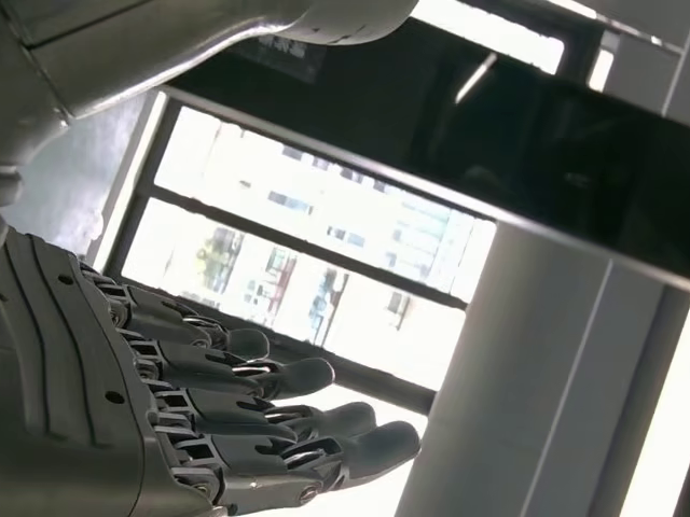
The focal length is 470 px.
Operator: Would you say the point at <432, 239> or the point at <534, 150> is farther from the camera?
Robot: the point at <432, 239>
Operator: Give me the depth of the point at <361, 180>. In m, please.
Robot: I'd say 2.26 m.
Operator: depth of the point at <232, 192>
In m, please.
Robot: About 2.21 m from the camera.
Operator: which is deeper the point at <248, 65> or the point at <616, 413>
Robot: Probably the point at <616, 413>.
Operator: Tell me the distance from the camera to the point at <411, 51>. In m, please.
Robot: 0.46 m from the camera.
